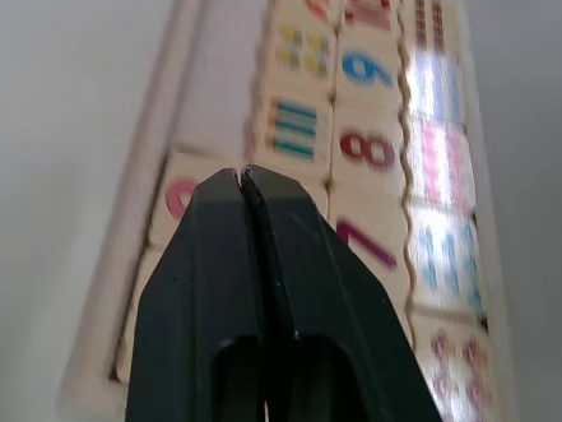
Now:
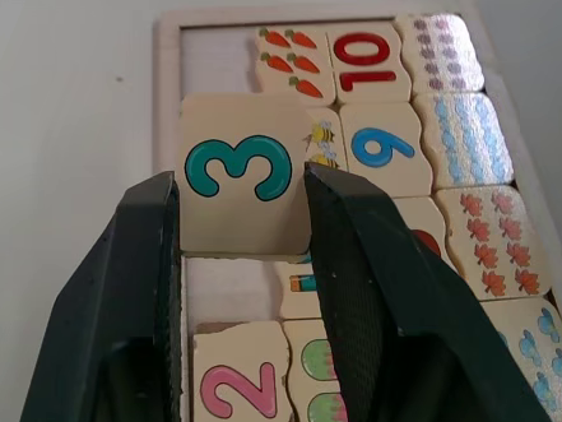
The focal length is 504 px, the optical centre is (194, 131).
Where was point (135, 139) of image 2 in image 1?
[161, 1]
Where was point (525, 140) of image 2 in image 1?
[478, 107]
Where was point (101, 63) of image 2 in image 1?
out of view
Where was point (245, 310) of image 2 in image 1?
[222, 151]
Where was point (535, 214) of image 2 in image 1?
[474, 158]
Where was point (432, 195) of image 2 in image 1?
[398, 116]
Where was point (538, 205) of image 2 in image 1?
[478, 153]
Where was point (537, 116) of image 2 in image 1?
[491, 94]
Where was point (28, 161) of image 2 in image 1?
out of view
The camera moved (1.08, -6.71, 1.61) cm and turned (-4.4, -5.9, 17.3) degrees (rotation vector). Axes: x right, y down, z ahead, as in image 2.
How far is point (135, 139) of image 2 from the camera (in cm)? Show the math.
In image 1: (161, 1)
Lens distortion: small
With the camera's turn undone = (161, 1) rotated by (4.4, 5.9, -17.3) degrees = (168, -32)
Parallax in y = -32 − 139 = -171 px
Pixels from centre = -32 − 131 = -163 px
Depth = (focal length × move down − pixels from centre × move ahead) ÷ parallax = (504 × (-6.71) − (-163) × 1.61) ÷ (-171) = (-3381.84 − (-262.43)) ÷ (-171) = -3119.41 ÷ (-171) = 18.2 cm
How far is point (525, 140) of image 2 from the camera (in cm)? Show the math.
In image 1: (478, 107)
Lens distortion: small
With the camera's turn undone = (478, 107) rotated by (4.4, 5.9, -17.3) degrees = (526, -33)
Parallax in y = -33 − 140 = -173 px
Pixels from centre = -33 − 131 = -164 px
Depth = (focal length × move down − pixels from centre × move ahead) ÷ parallax = (504 × (-6.71) − (-164) × 1.61) ÷ (-173) = (-3381.84 − (-264.04)) ÷ (-173) = -3117.8 ÷ (-173) = 18.0 cm
